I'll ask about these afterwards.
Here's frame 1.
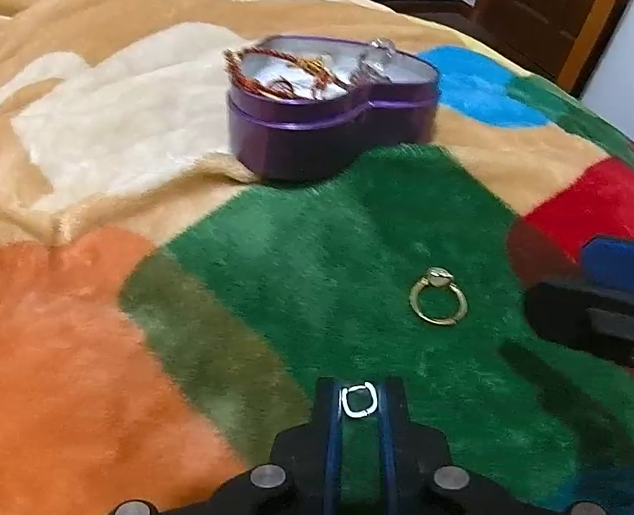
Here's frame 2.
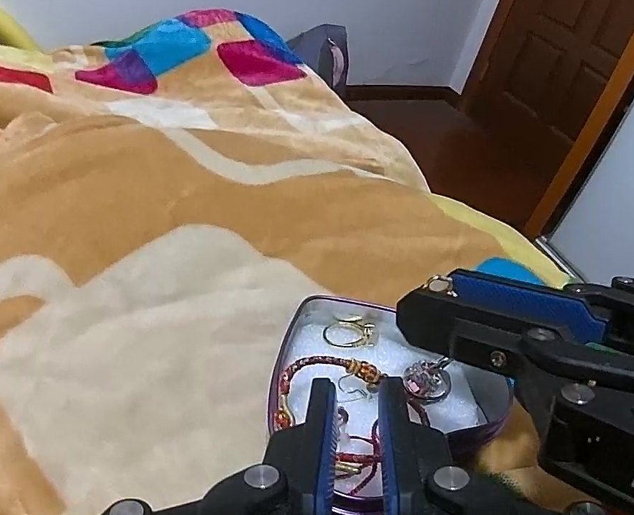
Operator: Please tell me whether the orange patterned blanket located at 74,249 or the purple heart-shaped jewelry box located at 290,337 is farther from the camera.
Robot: the orange patterned blanket
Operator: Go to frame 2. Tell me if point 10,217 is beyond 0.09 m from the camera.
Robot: yes
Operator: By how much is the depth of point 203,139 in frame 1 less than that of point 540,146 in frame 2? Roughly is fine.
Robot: 1.53 m
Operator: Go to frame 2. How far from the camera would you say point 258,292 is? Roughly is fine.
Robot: 0.23 m
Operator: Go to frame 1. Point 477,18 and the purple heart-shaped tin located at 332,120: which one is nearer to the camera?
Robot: the purple heart-shaped tin located at 332,120
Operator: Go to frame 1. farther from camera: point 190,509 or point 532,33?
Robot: point 532,33
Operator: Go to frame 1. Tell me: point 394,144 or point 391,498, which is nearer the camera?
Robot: point 391,498
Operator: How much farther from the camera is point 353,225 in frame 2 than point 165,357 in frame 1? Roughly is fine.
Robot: 0.16 m
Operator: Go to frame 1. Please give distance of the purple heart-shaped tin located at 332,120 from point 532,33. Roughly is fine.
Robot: 2.01 m
